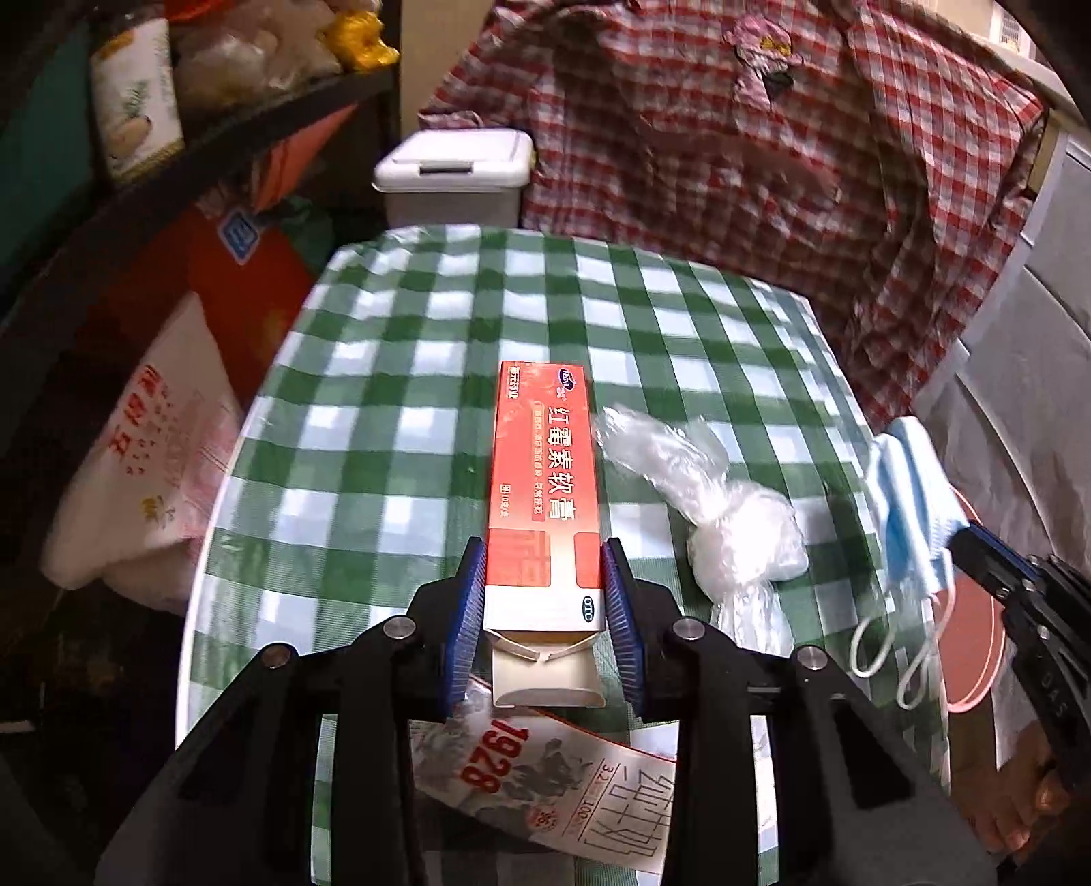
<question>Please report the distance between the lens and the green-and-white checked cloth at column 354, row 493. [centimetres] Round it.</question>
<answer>Roughly 20 centimetres from the viewpoint.</answer>
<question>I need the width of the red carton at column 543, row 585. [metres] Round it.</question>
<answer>Close to 0.03 metres.</answer>
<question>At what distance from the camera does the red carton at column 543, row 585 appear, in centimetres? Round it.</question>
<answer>11 centimetres, roughly.</answer>
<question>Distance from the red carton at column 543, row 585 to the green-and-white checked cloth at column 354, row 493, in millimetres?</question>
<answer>Roughly 133 millimetres.</answer>
